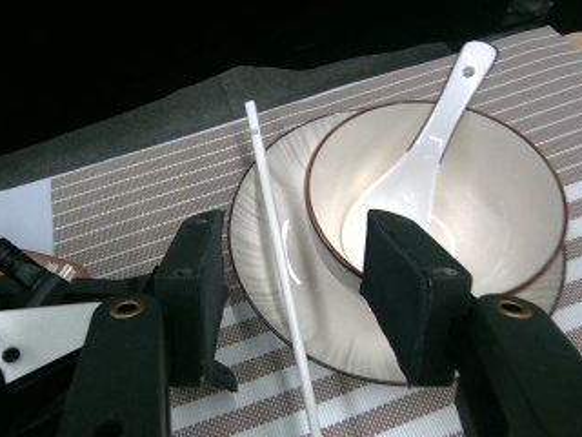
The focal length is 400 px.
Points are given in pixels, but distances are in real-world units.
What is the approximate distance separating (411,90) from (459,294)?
0.954 feet

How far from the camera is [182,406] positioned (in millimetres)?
208

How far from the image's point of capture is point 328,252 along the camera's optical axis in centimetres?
17.3

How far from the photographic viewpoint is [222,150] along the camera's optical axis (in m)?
0.31

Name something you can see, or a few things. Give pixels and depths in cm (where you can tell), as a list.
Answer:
- white chopstick [280, 261]
- spoon [424, 164]: 21.7 cm
- bowl [506, 210]: 20.8 cm

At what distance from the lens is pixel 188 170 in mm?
299

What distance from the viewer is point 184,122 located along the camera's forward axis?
1202 millimetres

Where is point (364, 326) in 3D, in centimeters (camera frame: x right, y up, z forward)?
(3.9, -5.9, 21.7)

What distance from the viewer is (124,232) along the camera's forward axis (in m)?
0.27

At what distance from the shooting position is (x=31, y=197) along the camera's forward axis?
0.29 m

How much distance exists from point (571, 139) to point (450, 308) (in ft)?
0.93

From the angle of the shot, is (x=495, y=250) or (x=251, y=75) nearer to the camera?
(x=495, y=250)

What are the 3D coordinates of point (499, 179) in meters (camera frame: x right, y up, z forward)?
(0.106, 0.020, 0.211)

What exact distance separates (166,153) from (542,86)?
30.2 centimetres

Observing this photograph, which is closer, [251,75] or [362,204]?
[362,204]

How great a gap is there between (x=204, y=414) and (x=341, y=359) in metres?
0.08

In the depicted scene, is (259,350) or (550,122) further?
(550,122)

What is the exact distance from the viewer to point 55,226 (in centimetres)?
27.6
